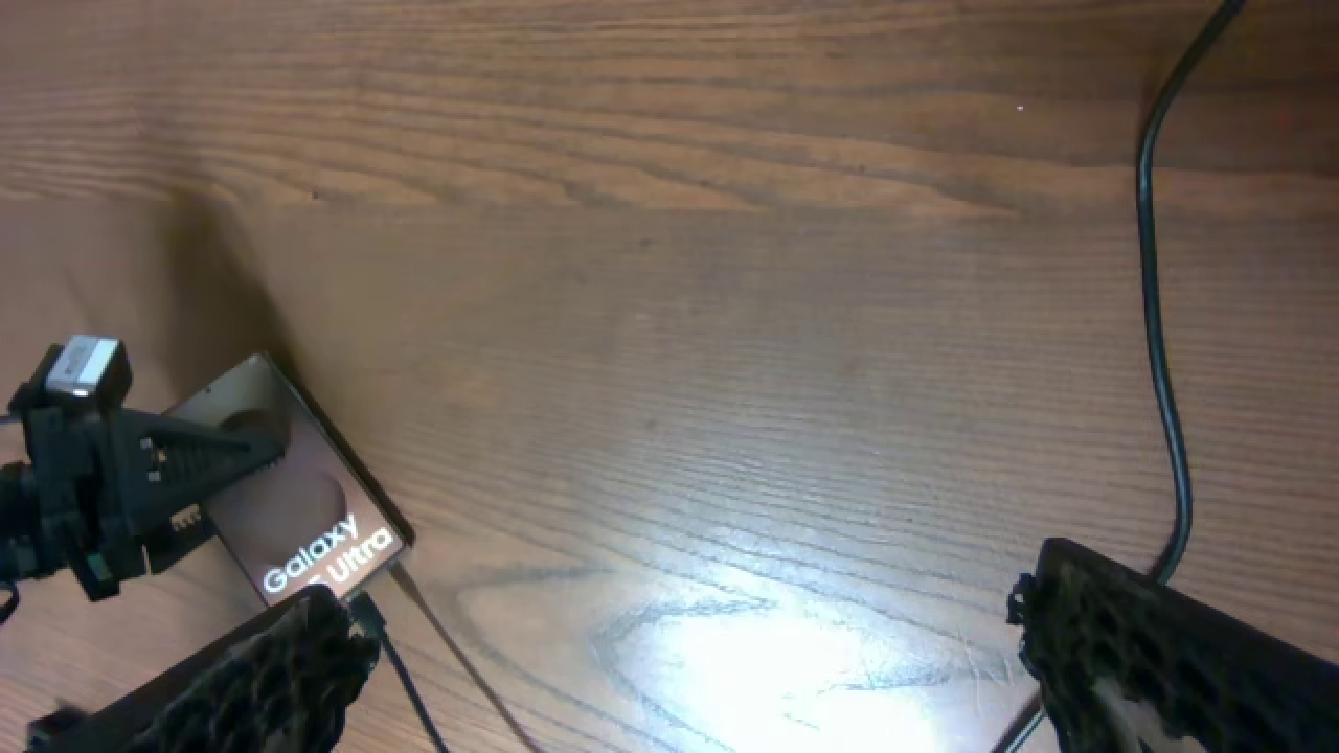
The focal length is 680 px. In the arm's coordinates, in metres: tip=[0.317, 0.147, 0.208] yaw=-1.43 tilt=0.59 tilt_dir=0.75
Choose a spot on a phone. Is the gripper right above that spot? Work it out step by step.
Phone: pixel (308, 521)
Where the gripper would land: (843, 477)
Offset right in the picture ≈ -0.295 m
Offset up in the picture ≈ -0.036 m
Picture right, in the arm's axes = (cos(yaw), sin(yaw)) = (cos(-1.43), sin(-1.43)) = (0.140, -0.990)
Picture up, in the arm's axes = (-sin(yaw), cos(yaw)) = (0.990, 0.140)
Move = offset right × picture right + offset up × picture up = -0.295 × (0.140, -0.990) + (-0.036) × (0.990, 0.140) = (-0.077, 0.287) m
New position = tip + move = (0.317, 0.147) + (-0.077, 0.287) = (0.240, 0.434) m
Length of the move = √((-0.077)² + 0.287²) = 0.297 m
Lined up (within 0.02 m)? 0.297 ≥ 0.02, so no
